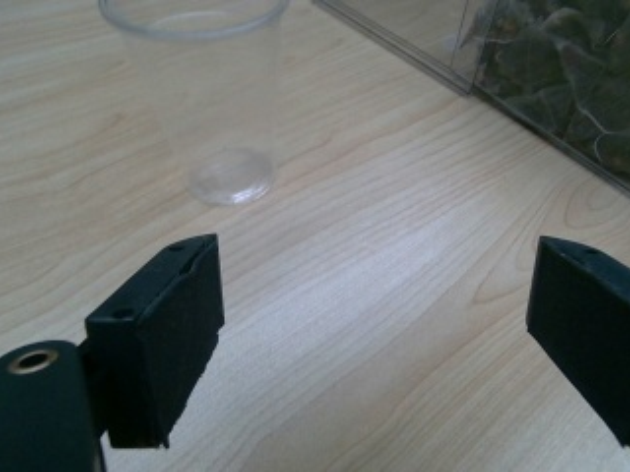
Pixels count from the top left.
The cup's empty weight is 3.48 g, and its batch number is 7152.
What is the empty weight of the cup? The cup's empty weight is 3.48 g.
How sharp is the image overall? Somewhat soft and grainy
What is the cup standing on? A light surface with wood grain
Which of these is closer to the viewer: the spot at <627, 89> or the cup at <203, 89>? the cup
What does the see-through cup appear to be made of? It appears to be made of clear plastic.
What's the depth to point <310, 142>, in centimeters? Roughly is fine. ~25 cm
